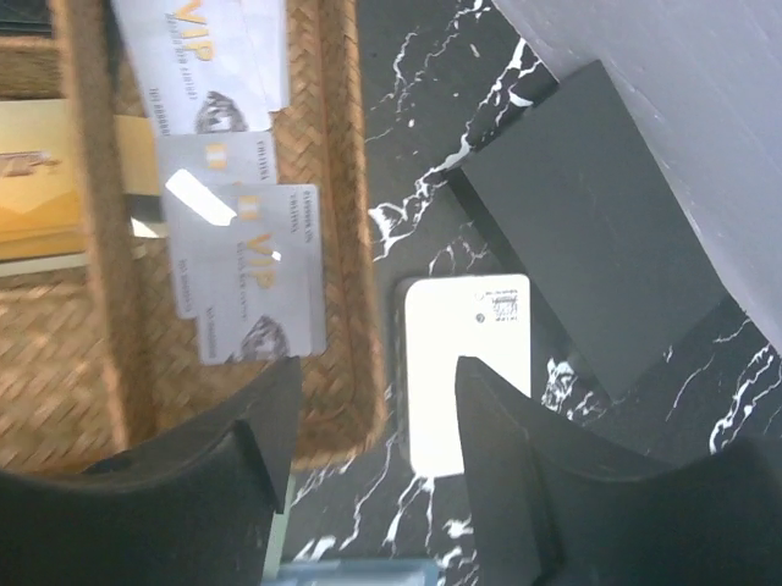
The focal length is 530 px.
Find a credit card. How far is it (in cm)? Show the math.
Position in the image: (187, 42)
Edges: (137, 78), (252, 49)
Size in pixels = √((252 - 137)² + (78 - 49)²) = 119 px
Actual size ≈ 5.4 cm
Distance = focal length × actual size / size in pixels = 530 × 5.4 / 119 = 24.1 cm
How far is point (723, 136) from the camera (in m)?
0.262
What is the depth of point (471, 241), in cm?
29.3
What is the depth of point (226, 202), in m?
0.251
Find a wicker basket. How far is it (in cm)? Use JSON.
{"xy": [32, 371], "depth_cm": 24.0}
